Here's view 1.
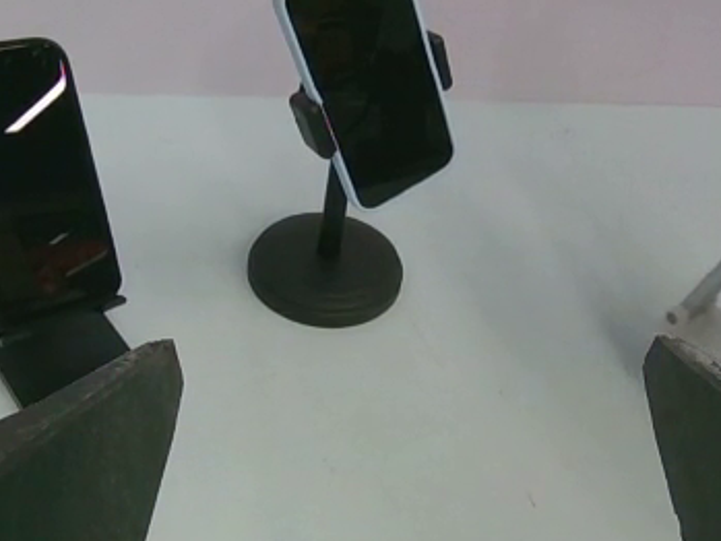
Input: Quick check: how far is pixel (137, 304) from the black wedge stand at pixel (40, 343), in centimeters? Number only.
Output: 6.9
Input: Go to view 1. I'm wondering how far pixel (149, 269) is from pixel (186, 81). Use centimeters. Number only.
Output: 24.4
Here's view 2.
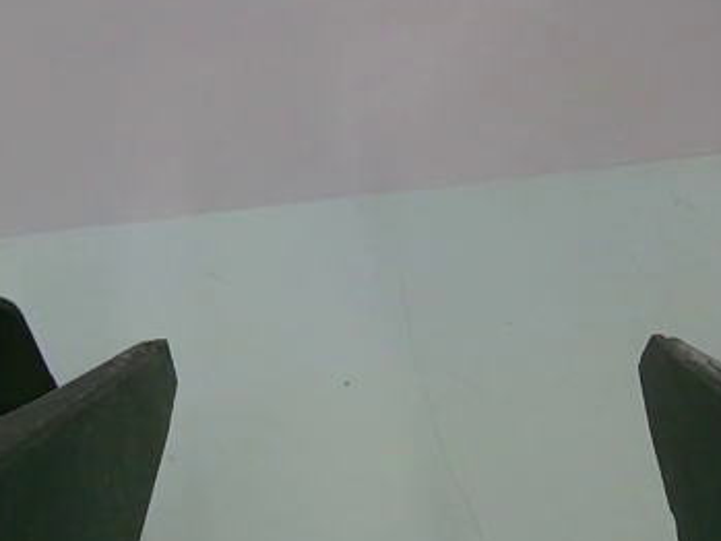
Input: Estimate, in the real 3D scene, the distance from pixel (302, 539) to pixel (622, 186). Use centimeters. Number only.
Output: 40.9
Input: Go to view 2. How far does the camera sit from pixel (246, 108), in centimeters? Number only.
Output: 63.4
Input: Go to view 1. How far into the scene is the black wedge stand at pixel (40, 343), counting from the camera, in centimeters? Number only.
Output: 50.2
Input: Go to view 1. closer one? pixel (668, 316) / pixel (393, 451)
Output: pixel (393, 451)
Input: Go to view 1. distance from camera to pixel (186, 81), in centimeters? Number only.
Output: 74.9
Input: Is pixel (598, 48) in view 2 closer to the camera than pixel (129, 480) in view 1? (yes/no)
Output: No.
